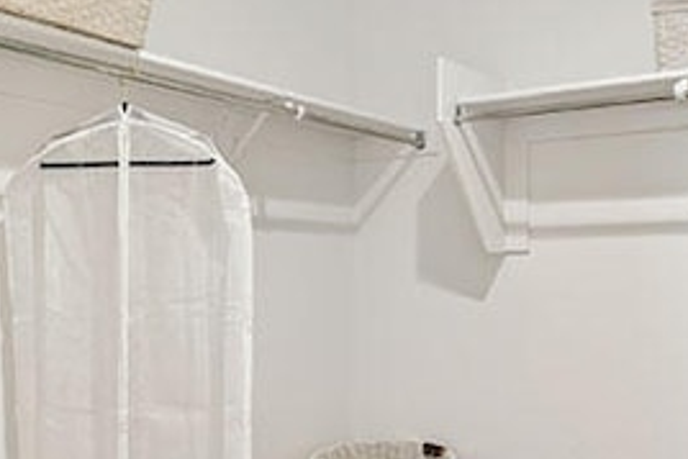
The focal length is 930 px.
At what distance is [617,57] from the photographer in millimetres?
2404

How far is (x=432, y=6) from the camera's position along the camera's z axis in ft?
9.11

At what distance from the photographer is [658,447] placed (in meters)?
2.25

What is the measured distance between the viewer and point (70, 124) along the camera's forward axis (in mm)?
2155

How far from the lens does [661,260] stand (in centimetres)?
228

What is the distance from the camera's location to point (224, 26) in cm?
254

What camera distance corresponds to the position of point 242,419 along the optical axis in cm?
187

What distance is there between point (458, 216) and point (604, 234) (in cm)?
46

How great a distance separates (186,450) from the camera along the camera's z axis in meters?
1.92

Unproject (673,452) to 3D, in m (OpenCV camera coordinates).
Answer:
(0.83, 0.56, 2.22)

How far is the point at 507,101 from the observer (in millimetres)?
2331

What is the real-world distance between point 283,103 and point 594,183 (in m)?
0.83

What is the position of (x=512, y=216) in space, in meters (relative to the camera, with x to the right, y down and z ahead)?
(0.47, -0.03, 2.55)

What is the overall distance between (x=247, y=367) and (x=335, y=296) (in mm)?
959

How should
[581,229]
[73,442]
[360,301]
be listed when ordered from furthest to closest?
1. [360,301]
2. [581,229]
3. [73,442]

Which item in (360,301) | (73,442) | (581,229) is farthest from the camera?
(360,301)

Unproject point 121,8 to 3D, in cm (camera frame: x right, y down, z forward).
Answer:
(-41, -41, 189)

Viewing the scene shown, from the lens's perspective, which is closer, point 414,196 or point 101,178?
point 101,178

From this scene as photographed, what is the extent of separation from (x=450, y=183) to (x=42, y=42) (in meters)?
1.23

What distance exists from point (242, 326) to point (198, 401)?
0.58 ft

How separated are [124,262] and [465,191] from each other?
982mm

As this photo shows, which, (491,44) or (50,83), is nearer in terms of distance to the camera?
(50,83)

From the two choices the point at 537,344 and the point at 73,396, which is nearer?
the point at 73,396
